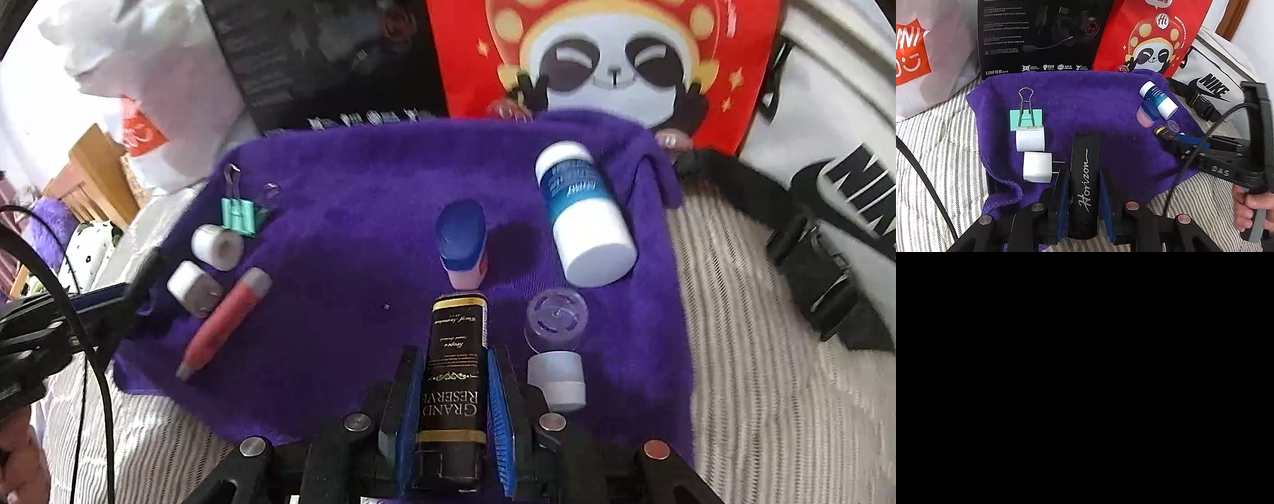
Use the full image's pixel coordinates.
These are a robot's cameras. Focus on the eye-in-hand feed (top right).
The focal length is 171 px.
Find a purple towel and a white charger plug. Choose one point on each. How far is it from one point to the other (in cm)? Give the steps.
Purple towel: at (1086, 100), depth ≈ 27.2 cm
White charger plug: at (1037, 166), depth ≈ 15.9 cm
Offset across the image ≈ 9.5 cm
Depth offset = 27.2 − 15.9 = 11.3 cm
Total distance = √(offset across the image² + depth offset²) = √(9.5² + 11.3²) = 14.8 cm
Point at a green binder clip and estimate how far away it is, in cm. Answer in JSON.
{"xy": [1026, 118], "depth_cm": 20.4}
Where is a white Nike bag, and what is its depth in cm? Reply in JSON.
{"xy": [1217, 76], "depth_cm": 32.9}
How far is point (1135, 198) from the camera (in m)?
0.188
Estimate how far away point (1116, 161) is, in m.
0.216
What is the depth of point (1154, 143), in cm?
25.2
